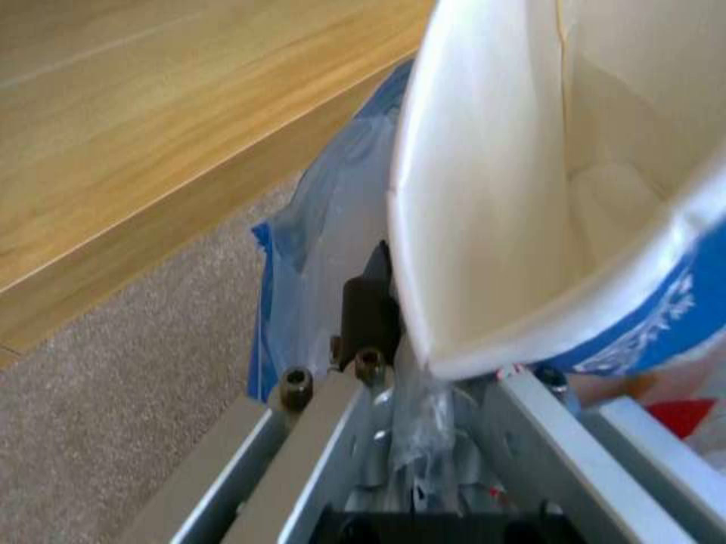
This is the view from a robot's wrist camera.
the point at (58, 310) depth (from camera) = 0.313 metres
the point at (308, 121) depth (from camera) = 0.391 metres
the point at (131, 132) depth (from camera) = 0.319 metres
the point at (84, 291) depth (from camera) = 0.319 metres
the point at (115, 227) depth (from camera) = 0.293 metres
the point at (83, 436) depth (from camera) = 0.317 metres
